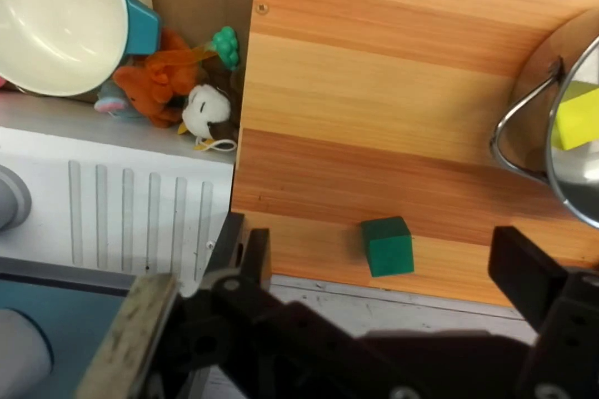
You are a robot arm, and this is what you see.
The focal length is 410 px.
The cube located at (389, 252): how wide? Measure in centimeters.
Probably around 3.3 cm.

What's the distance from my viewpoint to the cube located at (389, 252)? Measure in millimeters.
Roughly 282 mm.

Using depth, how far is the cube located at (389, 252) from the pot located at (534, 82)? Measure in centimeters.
Approximately 13.6 cm.

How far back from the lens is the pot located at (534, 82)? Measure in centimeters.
It's about 23.2 cm away.

